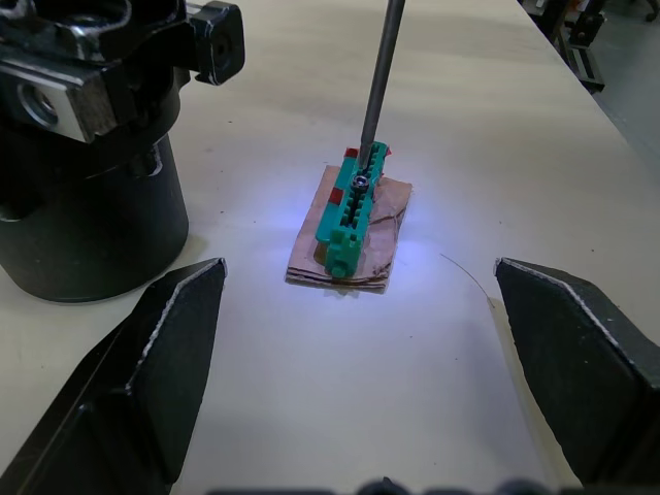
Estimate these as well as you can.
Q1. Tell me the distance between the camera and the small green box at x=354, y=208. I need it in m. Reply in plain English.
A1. In camera coordinates, the small green box at x=354, y=208 has a depth of 0.115 m.

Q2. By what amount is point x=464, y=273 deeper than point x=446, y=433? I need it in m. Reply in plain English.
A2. The depth of point x=464, y=273 exceeds that of point x=446, y=433 by 0.030 m.

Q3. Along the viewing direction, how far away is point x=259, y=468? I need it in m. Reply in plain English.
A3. The scene depth at point x=259, y=468 is 0.079 m.

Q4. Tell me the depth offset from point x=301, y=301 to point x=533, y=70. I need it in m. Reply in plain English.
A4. The additional distance from the camera to point x=533, y=70, beyond point x=301, y=301, is 0.112 m.

